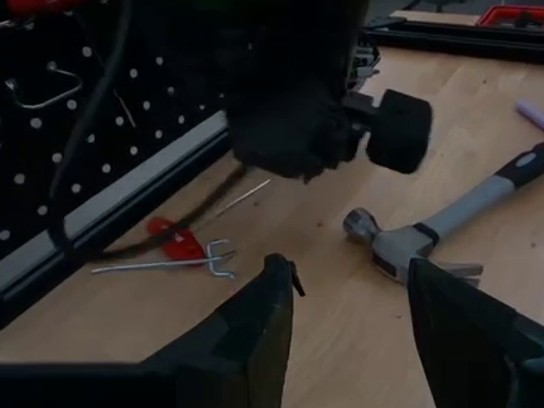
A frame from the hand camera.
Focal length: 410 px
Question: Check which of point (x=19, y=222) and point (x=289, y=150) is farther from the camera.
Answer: point (x=19, y=222)

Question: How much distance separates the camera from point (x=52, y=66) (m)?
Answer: 0.331

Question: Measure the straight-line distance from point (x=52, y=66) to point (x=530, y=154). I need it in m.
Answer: 0.405

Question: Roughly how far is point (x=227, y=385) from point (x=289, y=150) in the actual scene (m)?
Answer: 0.191

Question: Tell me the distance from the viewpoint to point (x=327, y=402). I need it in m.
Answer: 0.246

